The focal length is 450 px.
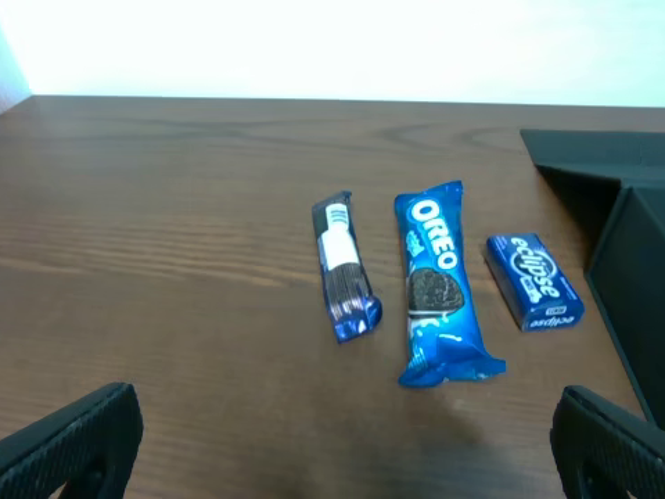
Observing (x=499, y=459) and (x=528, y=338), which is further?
(x=528, y=338)

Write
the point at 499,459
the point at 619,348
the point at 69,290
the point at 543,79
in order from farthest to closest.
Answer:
the point at 543,79 > the point at 69,290 > the point at 619,348 > the point at 499,459

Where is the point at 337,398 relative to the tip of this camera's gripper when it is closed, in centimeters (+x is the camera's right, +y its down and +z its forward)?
(0.2, 5.3, 16.9)

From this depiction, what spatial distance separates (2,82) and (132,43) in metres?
0.201

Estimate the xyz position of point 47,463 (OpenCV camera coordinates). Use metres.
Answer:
(-0.043, 0.033, 0.069)

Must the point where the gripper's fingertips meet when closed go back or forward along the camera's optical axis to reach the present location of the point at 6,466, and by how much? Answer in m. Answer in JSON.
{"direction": "back", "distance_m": 0.034}

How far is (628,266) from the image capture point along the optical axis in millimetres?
280

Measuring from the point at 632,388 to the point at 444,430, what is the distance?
0.117 metres

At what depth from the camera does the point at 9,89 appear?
2.125 feet

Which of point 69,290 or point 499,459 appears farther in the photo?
point 69,290

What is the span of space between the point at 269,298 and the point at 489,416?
0.165 meters

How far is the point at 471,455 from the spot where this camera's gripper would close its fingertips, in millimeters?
174

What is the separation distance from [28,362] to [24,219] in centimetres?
18.3

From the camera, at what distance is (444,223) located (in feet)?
1.052

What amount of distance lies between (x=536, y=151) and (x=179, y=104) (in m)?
0.454

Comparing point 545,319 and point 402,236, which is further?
point 402,236

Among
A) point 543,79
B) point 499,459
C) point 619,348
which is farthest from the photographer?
point 543,79

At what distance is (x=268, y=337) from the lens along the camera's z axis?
0.986 ft

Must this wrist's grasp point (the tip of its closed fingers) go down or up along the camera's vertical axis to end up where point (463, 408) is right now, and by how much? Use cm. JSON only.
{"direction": "down", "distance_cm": 5.7}

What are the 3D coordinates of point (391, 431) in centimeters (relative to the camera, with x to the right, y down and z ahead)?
(3.3, 10.0, 24.7)

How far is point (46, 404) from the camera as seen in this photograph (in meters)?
0.270

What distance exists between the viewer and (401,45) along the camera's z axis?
56.2cm

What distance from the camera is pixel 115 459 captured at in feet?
0.289

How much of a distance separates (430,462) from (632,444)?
7.21 inches

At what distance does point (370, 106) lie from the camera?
58.0 cm

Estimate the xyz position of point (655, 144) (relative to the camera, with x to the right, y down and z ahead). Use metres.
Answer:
(0.352, -0.114, 0.477)

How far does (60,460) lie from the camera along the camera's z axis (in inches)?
2.82
